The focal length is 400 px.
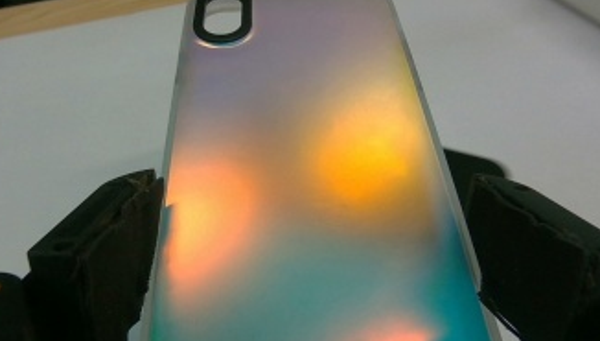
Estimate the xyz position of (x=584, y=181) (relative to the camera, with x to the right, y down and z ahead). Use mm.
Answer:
(177, 7, 259)

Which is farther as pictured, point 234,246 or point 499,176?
point 499,176

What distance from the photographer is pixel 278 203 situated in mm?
87

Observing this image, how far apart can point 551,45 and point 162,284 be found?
393 millimetres

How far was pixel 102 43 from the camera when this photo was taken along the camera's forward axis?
32.4cm

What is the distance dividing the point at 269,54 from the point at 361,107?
0.105 ft

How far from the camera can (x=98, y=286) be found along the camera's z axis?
0.204 ft

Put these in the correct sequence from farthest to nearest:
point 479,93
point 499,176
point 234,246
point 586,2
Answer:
point 586,2 → point 479,93 → point 499,176 → point 234,246

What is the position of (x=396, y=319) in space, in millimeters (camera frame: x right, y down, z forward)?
(19, 29, 78)

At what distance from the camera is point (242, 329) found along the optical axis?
73 mm

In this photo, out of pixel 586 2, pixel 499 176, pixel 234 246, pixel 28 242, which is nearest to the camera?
pixel 234 246

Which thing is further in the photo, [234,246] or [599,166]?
[599,166]

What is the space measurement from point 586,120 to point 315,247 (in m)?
0.296

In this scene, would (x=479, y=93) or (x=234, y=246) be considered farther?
(x=479, y=93)

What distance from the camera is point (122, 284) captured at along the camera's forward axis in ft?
0.228

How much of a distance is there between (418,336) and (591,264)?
0.031 metres

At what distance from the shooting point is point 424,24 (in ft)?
1.208

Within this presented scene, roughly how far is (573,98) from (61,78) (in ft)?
1.261

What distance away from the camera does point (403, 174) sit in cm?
9.4

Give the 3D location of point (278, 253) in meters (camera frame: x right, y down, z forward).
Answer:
(-0.004, 0.017, 0.081)

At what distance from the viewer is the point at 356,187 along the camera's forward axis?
91 millimetres

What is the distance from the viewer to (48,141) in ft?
0.824

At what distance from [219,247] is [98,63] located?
0.284 meters
